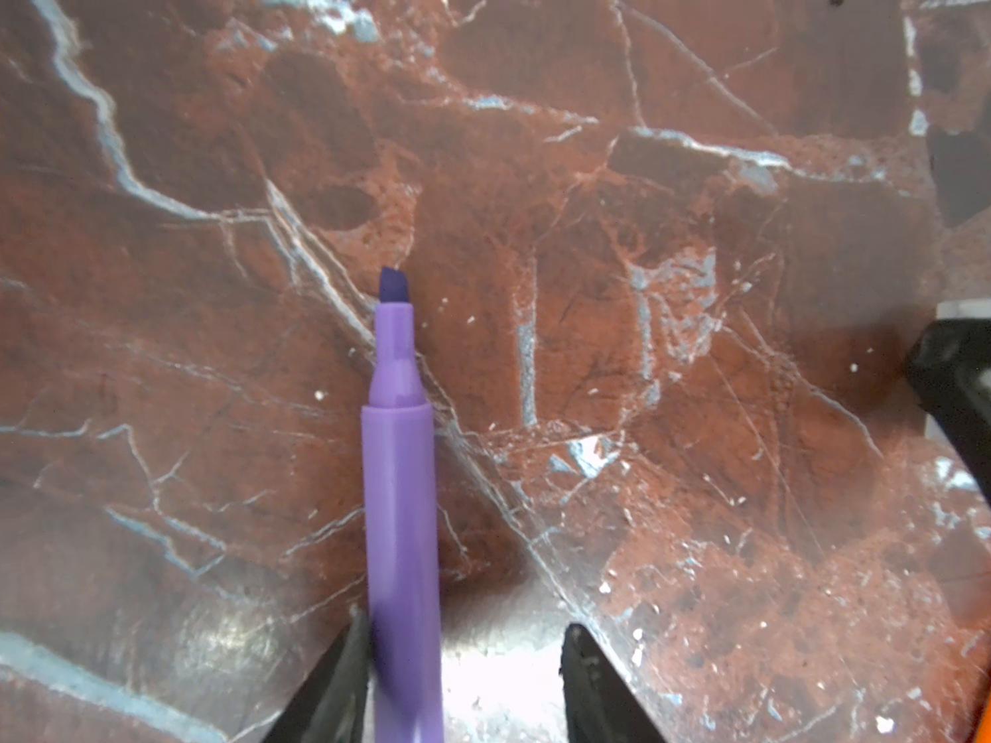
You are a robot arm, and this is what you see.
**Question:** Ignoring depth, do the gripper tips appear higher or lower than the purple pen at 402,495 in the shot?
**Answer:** lower

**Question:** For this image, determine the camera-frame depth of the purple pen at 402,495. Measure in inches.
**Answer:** 3.6 inches

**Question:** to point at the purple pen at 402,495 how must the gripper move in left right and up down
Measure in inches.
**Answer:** left by 0.5 inches; up by 1.1 inches

